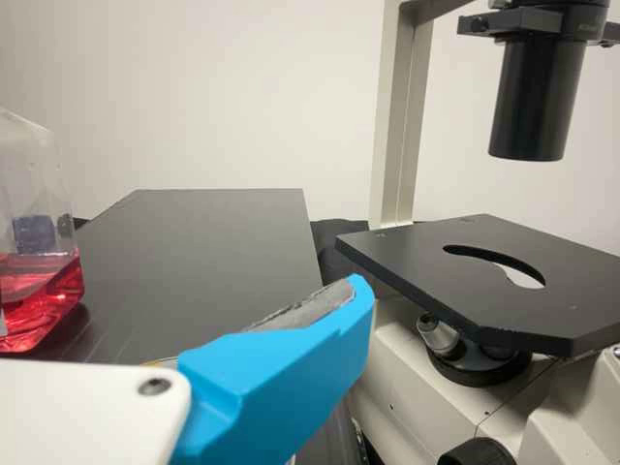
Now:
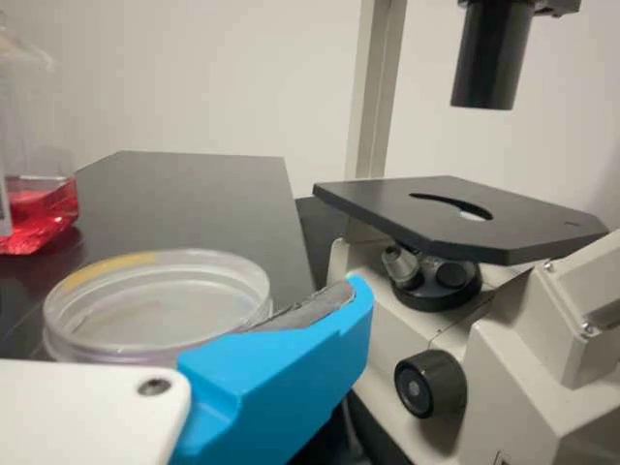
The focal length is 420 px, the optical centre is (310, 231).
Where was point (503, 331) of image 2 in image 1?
[565, 424]
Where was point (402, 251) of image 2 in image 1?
[440, 322]
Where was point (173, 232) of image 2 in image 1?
[185, 305]
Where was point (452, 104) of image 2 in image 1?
[490, 153]
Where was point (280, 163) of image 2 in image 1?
[299, 195]
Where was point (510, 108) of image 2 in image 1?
[559, 157]
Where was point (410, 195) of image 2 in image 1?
[444, 249]
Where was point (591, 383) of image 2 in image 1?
out of view
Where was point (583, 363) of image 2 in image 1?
out of view
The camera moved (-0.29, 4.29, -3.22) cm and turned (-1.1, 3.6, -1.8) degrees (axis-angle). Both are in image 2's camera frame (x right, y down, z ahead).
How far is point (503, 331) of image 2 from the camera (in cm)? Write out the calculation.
Match in image 1: (565, 424)
Lens distortion: small
With the camera's turn undone = (565, 424) rotated by (1.1, -3.6, 1.8) degrees = (523, 415)
Disparity in y = 415 − 331 = 84 px
Pixels from centre = 415 − 231 = 184 px
Depth = (focal length × move down − pixels from centre × move ahead) ÷ disparity = (420 × 4.29 − 184 × (-3.22)) ÷ 84 = (1801.8 − (-592.48)) ÷ 84 = 2394.28 ÷ 84 = 28.5 cm
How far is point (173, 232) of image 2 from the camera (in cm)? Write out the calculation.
Match in image 1: (185, 305)
Lens distortion: small
With the camera's turn undone = (185, 305) rotated by (1.1, -3.6, 1.8) degrees = (154, 294)
Disparity in y = 294 − 232 = 62 px
Pixels from centre = 294 − 231 = 63 px
Depth = (focal length × move down − pixels from centre × move ahead) ÷ disparity = (420 × 4.29 − 63 × (-3.22)) ÷ 62 = (1801.8 − (-202.86)) ÷ 62 = 2004.66 ÷ 62 = 32.3 cm
